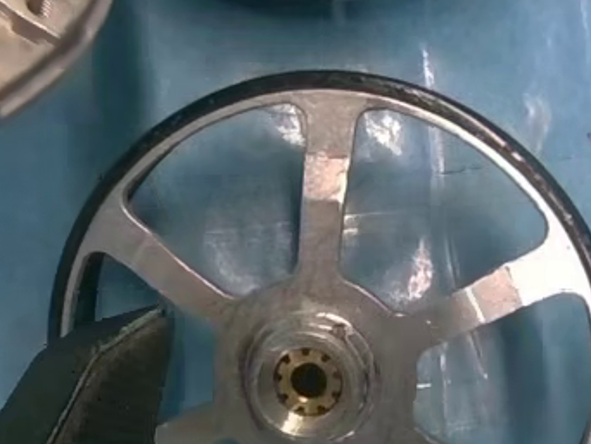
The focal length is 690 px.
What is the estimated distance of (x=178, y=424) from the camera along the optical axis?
0.349 feet

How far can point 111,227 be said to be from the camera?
10.6 cm

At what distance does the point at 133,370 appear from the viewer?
0.085 meters

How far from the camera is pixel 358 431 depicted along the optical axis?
97 millimetres

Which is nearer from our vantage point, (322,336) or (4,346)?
(322,336)

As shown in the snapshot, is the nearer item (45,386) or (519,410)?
(45,386)

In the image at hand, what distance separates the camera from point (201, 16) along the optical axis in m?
0.140

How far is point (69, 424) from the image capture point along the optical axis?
0.223ft

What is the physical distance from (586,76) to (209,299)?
9.3 centimetres

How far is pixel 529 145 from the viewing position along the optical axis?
138 millimetres

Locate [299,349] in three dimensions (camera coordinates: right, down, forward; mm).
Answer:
(1, 19, 97)

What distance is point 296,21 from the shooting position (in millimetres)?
140

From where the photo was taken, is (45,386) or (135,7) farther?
(135,7)

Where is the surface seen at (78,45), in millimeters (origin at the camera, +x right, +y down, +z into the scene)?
(-27, -22, 86)

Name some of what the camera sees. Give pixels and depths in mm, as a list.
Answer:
- spoked rotor (337,375): 97 mm

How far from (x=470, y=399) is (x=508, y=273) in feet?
0.133

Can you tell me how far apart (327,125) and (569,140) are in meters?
0.062

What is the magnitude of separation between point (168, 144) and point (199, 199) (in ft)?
0.085
